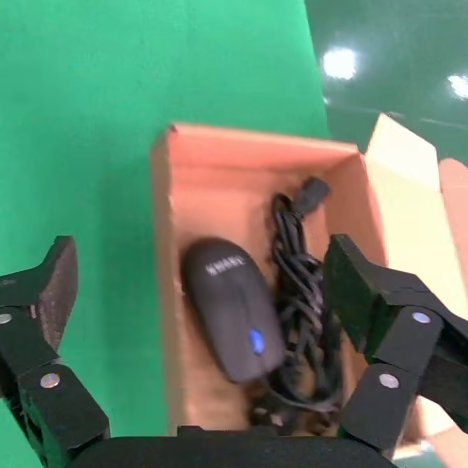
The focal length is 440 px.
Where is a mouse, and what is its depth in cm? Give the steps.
Position in the image: (224, 283)
Edges: (203, 239), (265, 375)
Apparent size = √((265 − 203)² + (375 − 239)²) = 149 px
Actual size ≈ 10.5 cm
Distance from the camera = focal length × actual size ÷ apparent size = 440 × 10.5 ÷ 149 = 31.0 cm
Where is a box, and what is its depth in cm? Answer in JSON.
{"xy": [404, 203], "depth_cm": 40.8}
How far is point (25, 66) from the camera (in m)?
0.339
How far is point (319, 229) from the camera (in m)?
0.384
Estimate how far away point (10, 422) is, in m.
0.263
